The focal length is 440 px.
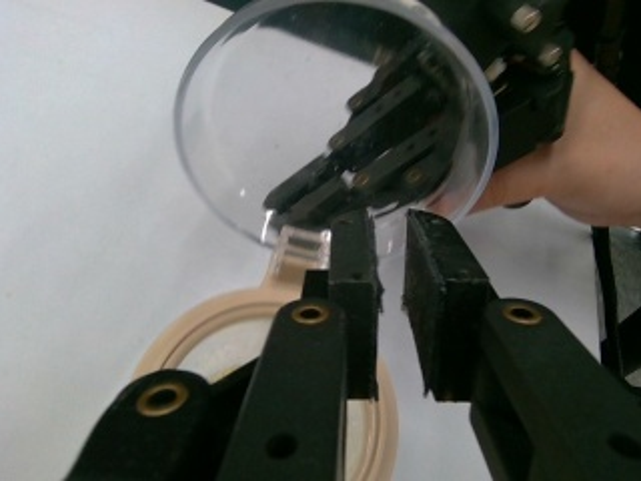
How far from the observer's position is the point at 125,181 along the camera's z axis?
263mm

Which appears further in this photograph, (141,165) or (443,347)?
(141,165)

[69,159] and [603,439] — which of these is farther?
[69,159]

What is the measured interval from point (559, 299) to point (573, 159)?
14.0 centimetres

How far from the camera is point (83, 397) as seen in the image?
0.20 metres

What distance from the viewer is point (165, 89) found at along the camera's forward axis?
0.31 meters

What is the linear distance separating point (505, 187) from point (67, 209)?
229mm

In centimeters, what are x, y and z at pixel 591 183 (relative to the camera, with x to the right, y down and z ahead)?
(11.8, -2.5, 18.2)

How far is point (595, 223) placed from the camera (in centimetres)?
20.7

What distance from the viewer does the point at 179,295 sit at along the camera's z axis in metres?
0.23

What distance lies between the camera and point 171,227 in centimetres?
25.4

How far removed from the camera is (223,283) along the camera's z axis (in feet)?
0.80

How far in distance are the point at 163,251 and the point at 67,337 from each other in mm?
62

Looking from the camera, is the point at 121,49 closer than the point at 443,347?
No

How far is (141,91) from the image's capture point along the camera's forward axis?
301mm

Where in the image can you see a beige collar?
[209,331]

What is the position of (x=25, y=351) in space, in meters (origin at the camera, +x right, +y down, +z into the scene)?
(-0.136, 0.051, 0.207)

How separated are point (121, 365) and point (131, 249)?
6.3cm
